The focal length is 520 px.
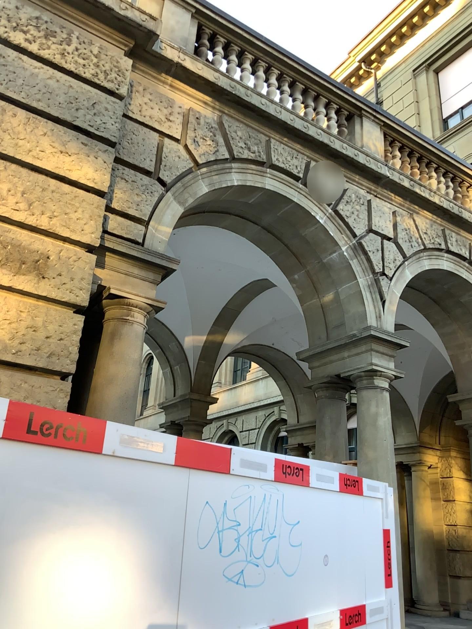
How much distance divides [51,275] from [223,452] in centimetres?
181

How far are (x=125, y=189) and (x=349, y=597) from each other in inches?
152

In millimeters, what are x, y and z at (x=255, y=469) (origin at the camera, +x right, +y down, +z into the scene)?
(132, 1037, 3357)

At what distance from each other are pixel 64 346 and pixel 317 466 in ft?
6.86

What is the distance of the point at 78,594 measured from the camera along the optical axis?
84.7 inches

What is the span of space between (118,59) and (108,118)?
2.12 feet

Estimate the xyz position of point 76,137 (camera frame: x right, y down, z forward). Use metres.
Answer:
(-1.30, -1.39, 4.28)

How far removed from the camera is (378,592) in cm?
475

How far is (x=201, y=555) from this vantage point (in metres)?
2.84

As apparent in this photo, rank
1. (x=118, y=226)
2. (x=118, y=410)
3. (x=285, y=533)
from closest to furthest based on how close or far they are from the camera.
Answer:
(x=285, y=533) → (x=118, y=410) → (x=118, y=226)

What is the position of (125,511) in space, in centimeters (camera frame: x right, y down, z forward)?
(-51, 95, 244)

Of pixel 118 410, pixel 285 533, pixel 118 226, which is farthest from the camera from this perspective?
pixel 118 226

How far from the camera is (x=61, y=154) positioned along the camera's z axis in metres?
4.13

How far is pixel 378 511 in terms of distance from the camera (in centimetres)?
490

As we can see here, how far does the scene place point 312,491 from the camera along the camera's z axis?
391 centimetres

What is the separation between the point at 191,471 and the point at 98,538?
71cm

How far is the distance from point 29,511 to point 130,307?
2456 mm

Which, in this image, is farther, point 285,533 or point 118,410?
point 118,410

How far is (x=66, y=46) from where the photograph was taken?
4.46 meters

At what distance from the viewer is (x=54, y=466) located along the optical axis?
2.16 m

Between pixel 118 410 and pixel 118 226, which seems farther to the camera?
pixel 118 226

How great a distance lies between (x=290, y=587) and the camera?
137 inches
